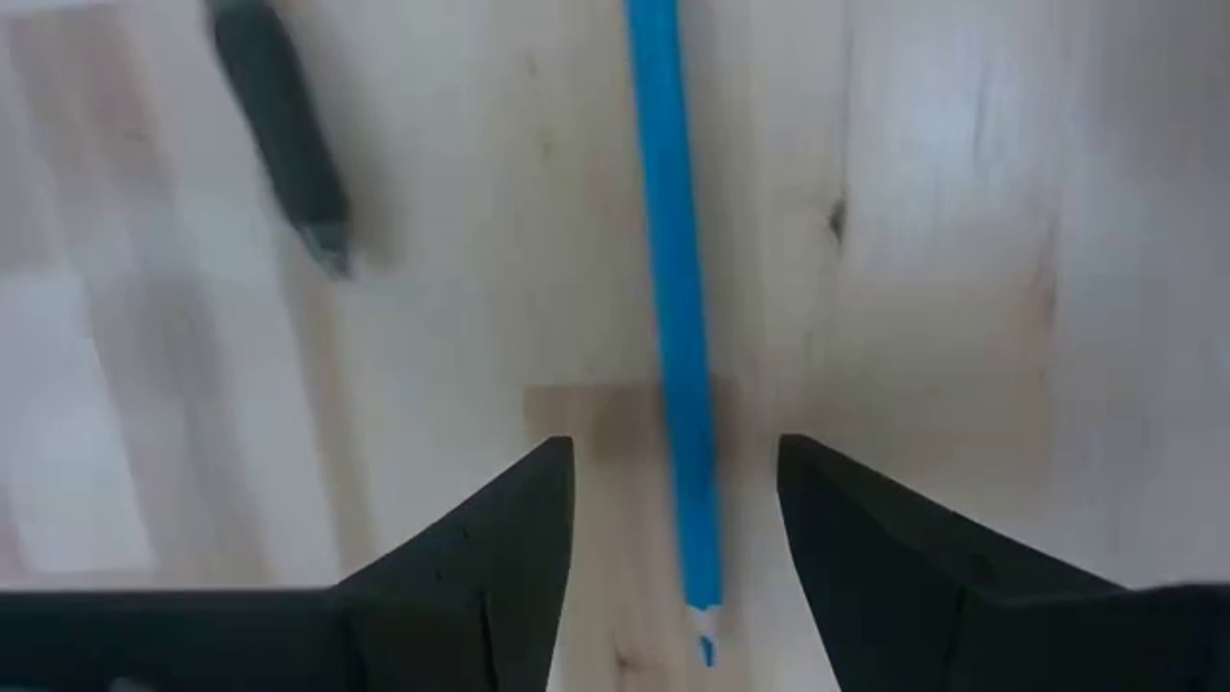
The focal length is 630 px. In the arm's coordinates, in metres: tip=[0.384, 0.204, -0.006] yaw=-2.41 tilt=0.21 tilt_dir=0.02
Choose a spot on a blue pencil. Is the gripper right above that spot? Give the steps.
Blue pencil: at (665, 252)
Spot straight below the gripper: (677, 452)
Offset right in the picture ~ -0.003 m
Offset up in the picture ~ 0.035 m
Picture right, in the arm's axes = (cos(yaw), sin(yaw)) = (cos(-2.41), sin(-2.41)) = (-0.744, -0.668)
Picture up, in the arm's axes = (-sin(yaw), cos(yaw)) = (0.668, -0.744)
Move = offset right * picture right + offset up * picture up = -0.003 * (-0.744, -0.668) + 0.035 * (0.668, -0.744) = (0.026, -0.024) m
Goal = tip + move = (0.384, 0.204) + (0.026, -0.024) = (0.410, 0.180) m
Length of the move = sqrt(0.026**2 + (-0.024)**2) = 0.035 m
Lined up (within 0.02 m)? 0.035 >= 0.02, so no
